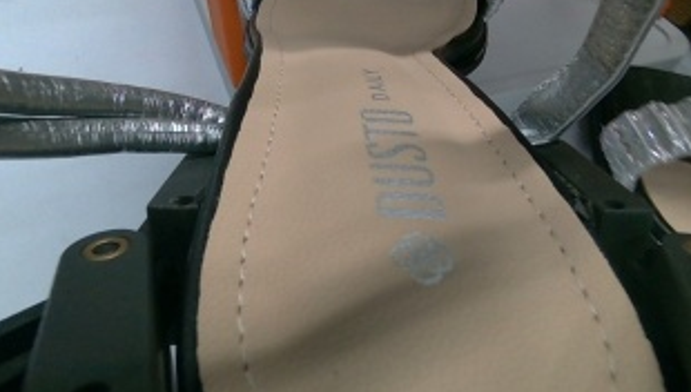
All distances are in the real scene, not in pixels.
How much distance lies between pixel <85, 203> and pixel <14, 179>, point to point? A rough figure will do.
3 centimeters.

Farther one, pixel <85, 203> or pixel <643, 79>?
Pixel <643, 79>.

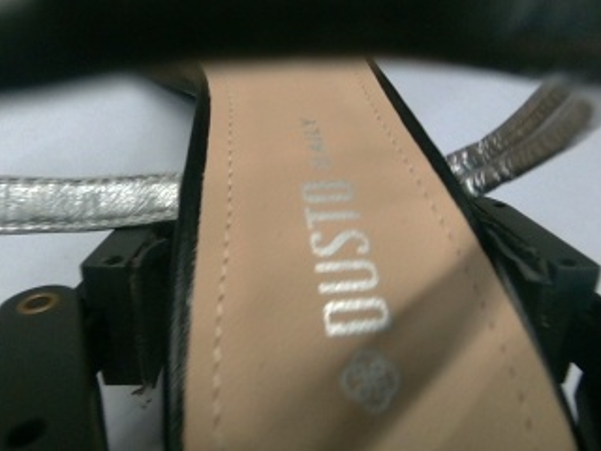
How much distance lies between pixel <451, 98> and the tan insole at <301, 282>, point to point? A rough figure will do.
12 centimeters.

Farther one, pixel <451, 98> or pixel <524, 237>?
Pixel <451, 98>.

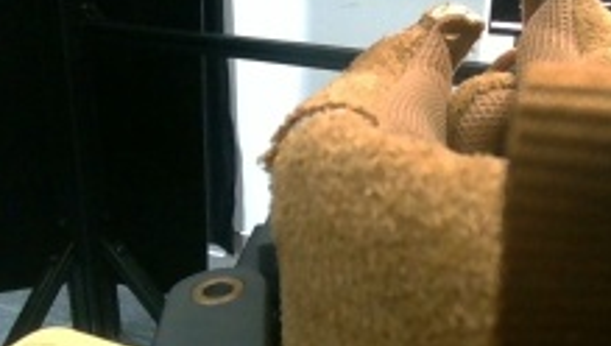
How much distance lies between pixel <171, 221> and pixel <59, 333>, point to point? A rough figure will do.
90 centimeters.

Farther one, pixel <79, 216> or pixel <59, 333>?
Pixel <79, 216>.

